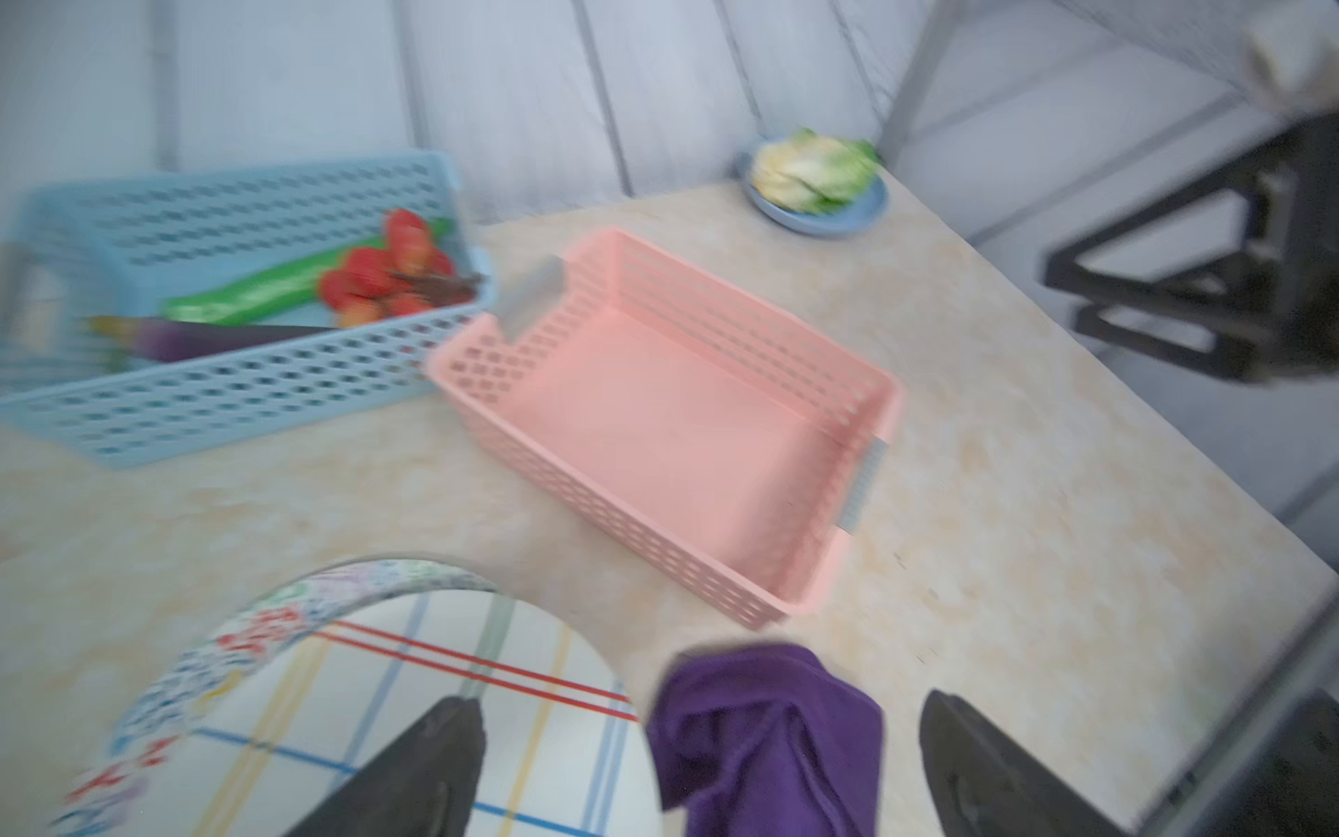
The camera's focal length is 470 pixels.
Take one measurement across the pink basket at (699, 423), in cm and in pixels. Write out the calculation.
Real span ≈ 28.6 cm
Edge pixels: (508, 298), (854, 524)
Span in the image = sqrt((854 - 508)^2 + (524 - 298)^2) = 413 px
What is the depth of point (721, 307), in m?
0.387
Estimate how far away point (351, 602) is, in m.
0.297
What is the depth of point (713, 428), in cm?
40.2
